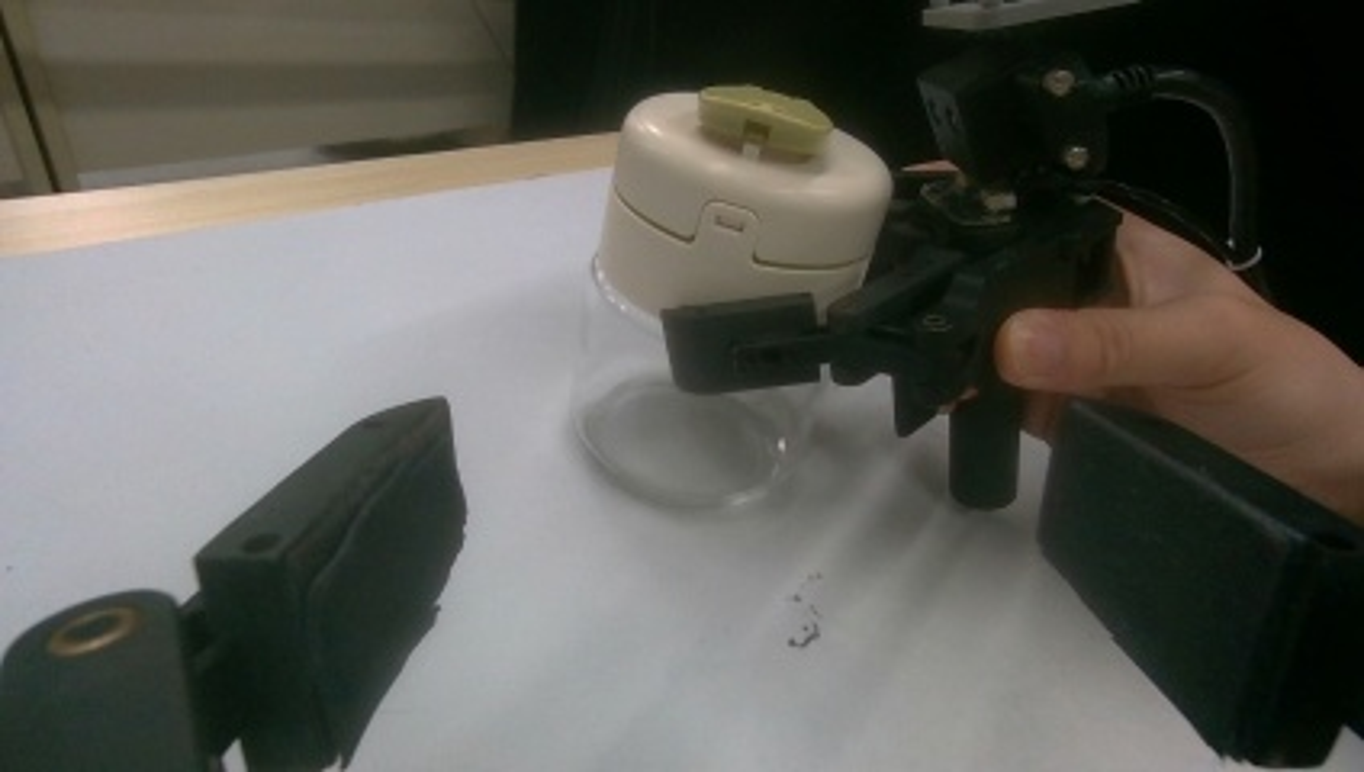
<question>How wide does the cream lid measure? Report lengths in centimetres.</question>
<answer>5.0 centimeters</answer>
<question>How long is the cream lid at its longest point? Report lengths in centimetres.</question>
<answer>7.6 centimeters</answer>
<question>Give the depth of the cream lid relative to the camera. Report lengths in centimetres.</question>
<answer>16.8 centimeters</answer>
